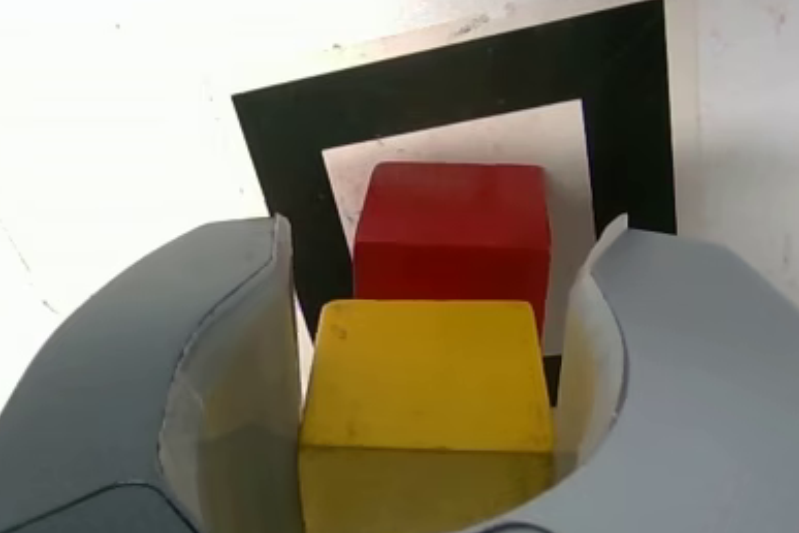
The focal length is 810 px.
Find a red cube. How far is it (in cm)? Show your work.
Pixel: (446, 228)
Endpoints: (360, 219), (549, 248)
Span in pixels = sqrt((549 - 360)^2 + (248 - 219)^2) = 191 px
Real span ≈ 4.0 cm
Distance from the camera = focal length * real span / span in pixels = 810 * 4.0 / 191 = 17.0 cm
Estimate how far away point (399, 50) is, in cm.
18.2
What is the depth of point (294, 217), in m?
0.211
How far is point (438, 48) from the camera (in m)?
0.180
